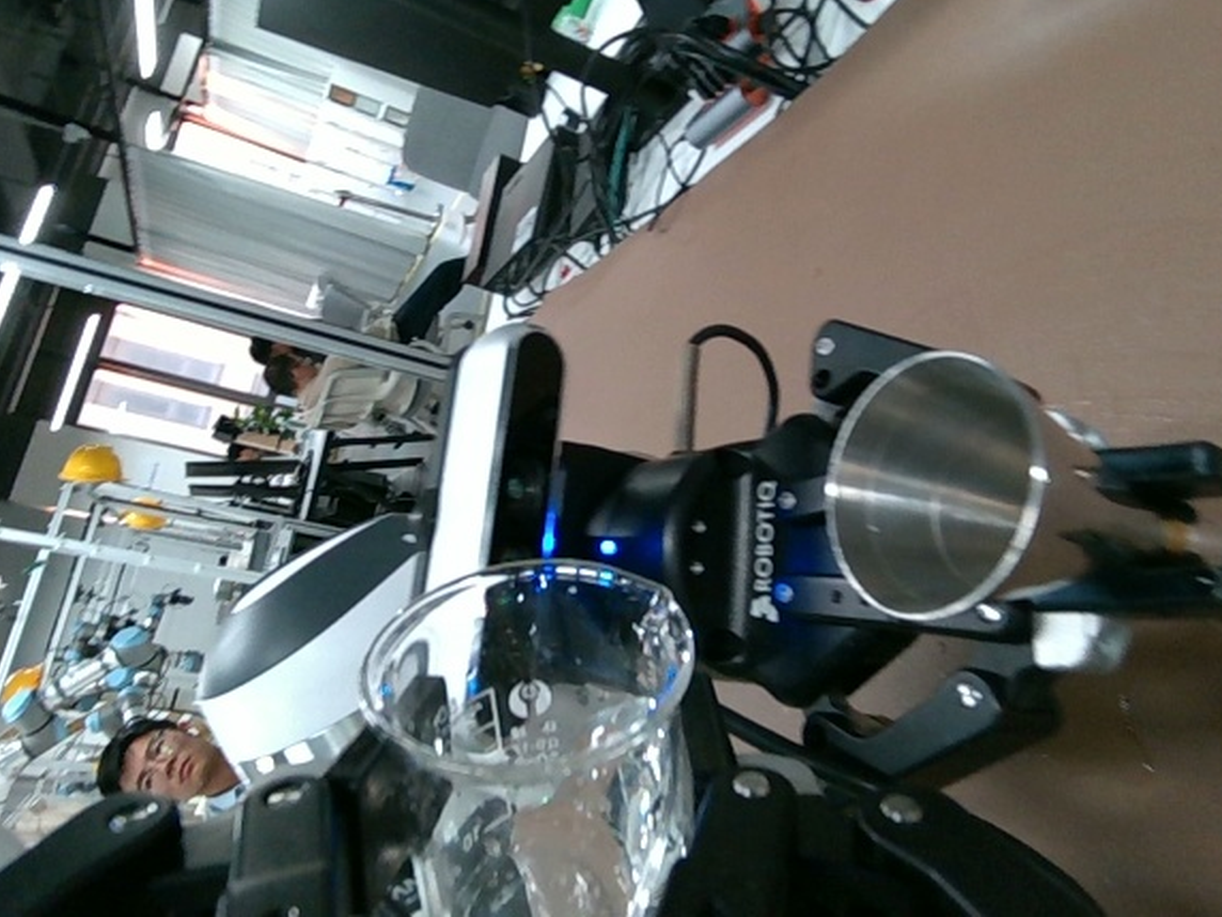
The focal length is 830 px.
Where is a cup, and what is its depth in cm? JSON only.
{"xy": [526, 682], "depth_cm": 16.2}
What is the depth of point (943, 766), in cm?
19.2
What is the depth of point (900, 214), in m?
0.52
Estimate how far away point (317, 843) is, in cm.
10.0
